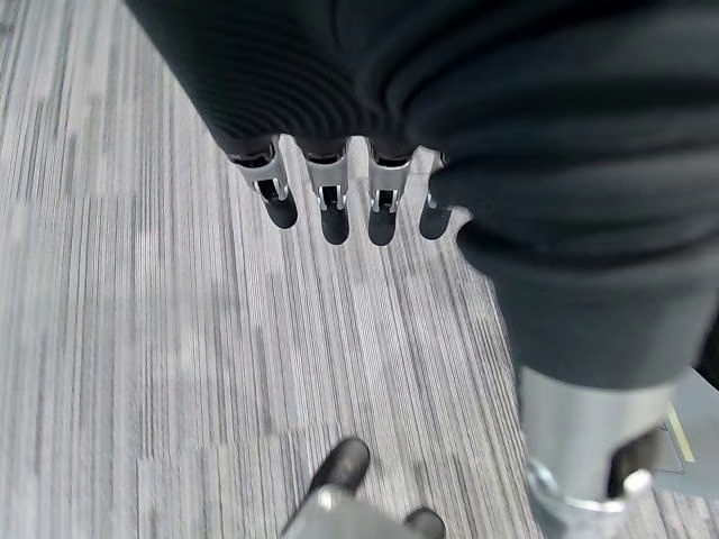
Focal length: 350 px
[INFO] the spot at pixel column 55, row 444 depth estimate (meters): 0.527
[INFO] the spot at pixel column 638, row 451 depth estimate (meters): 0.061
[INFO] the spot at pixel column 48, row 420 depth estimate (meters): 0.534
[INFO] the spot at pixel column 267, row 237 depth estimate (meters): 0.655
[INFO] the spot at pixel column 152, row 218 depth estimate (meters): 0.645
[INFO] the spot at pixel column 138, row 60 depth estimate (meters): 0.733
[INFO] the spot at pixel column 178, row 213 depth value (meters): 0.653
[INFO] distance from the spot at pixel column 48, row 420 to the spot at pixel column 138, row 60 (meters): 0.712
